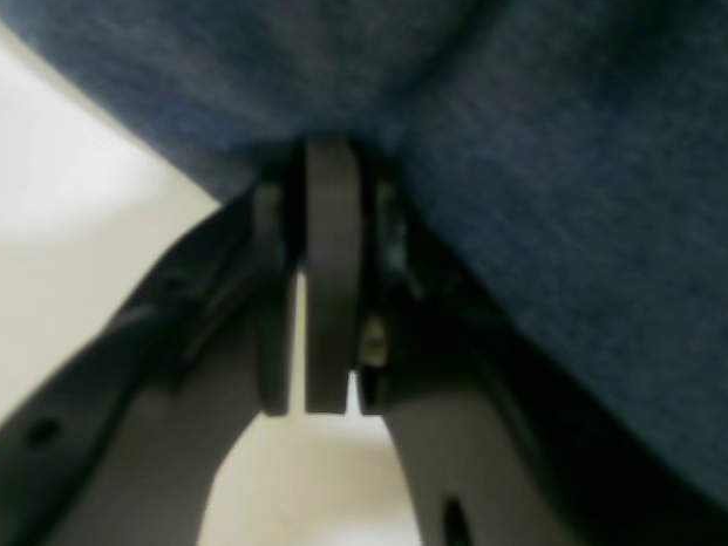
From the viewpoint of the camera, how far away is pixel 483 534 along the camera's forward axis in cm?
7.4

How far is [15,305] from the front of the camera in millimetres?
112

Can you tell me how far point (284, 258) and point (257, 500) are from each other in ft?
0.19

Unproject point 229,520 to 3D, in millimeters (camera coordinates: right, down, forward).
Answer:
(-26, 47, 124)

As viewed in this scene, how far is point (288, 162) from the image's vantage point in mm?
105

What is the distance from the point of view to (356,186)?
0.10 metres

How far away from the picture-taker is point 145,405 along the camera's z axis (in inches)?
2.63

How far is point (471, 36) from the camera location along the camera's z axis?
10.8 centimetres

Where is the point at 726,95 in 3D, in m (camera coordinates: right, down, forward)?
(0.064, -0.032, 0.114)

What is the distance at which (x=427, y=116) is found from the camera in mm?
109

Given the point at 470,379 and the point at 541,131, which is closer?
the point at 470,379

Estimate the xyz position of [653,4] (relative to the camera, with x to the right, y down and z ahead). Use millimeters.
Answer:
(50, -47, 110)

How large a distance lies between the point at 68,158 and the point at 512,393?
0.08 m

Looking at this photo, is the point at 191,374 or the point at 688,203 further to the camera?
the point at 688,203

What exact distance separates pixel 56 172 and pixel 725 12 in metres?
0.12

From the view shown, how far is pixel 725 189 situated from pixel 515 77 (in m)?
0.04

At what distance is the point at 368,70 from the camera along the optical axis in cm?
10.4

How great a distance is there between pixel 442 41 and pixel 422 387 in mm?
58

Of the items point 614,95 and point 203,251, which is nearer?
point 203,251

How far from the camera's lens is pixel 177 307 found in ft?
0.26

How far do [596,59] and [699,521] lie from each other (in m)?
0.08
